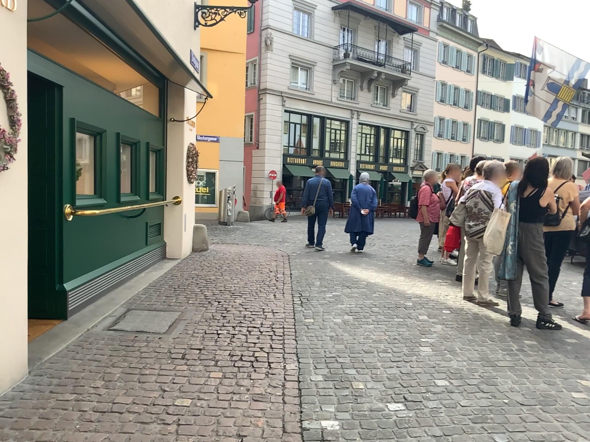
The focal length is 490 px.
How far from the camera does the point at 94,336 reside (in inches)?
158

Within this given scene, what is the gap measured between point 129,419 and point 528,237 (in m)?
3.73

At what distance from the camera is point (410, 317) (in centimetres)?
481

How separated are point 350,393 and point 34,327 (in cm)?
270

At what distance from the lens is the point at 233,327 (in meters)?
4.47

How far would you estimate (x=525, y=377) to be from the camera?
3350 millimetres

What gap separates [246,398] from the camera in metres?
3.03

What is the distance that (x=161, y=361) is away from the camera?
3.55 meters

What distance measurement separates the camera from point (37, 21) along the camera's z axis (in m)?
2.96

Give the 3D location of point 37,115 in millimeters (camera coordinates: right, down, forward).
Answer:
(-2082, -873, 4035)

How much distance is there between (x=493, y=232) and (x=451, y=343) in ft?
4.52

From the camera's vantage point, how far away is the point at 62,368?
332 centimetres

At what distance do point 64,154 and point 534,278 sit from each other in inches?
174

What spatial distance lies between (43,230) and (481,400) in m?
3.65

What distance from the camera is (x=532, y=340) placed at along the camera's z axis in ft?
13.6

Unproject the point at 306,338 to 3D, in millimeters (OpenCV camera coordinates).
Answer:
(142, 1016, 4254)

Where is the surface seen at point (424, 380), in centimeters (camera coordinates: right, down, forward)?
(90, 107, 330)

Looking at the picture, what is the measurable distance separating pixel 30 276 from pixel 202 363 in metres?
1.79
